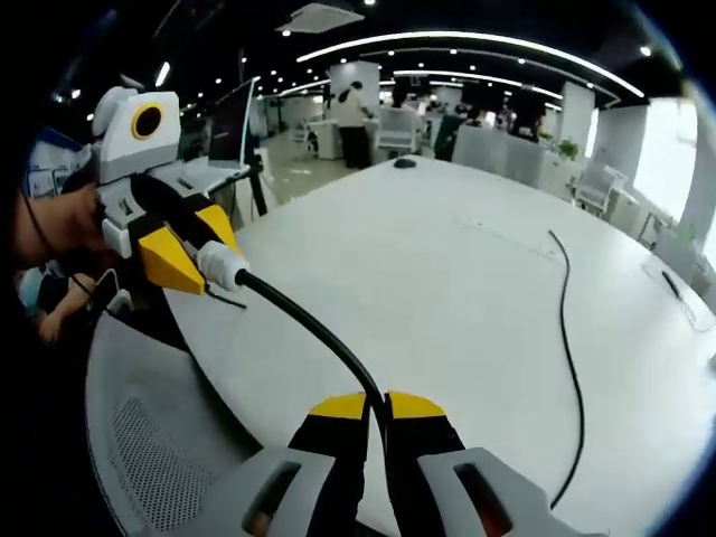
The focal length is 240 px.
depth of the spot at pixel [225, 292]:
37.4 centimeters
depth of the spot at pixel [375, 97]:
445.6 centimeters
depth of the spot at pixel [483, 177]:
86.7 centimeters
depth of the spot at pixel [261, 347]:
29.2 centimeters
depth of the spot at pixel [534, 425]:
18.7 centimeters
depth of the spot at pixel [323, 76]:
422.4 centimeters
